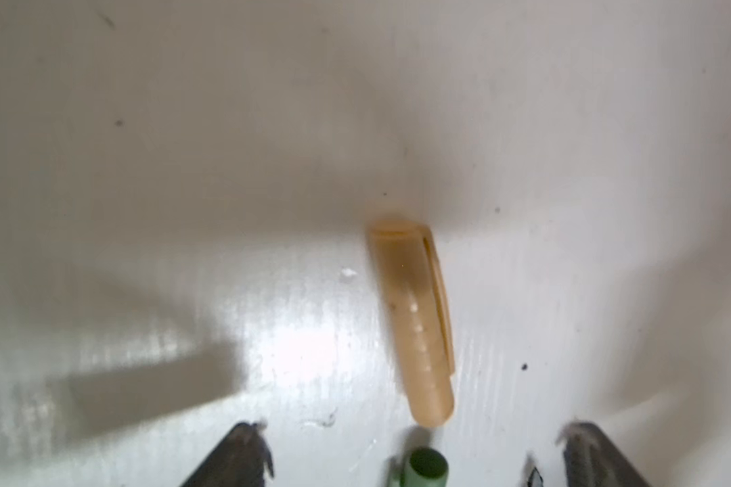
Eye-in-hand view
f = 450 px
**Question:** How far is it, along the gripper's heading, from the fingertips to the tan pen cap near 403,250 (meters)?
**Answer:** Looks like 0.030 meters.

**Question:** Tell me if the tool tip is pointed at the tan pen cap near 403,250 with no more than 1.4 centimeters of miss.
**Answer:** no

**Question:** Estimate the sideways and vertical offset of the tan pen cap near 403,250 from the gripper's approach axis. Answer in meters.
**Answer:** It's 0.002 meters to the left and 0.027 meters up.

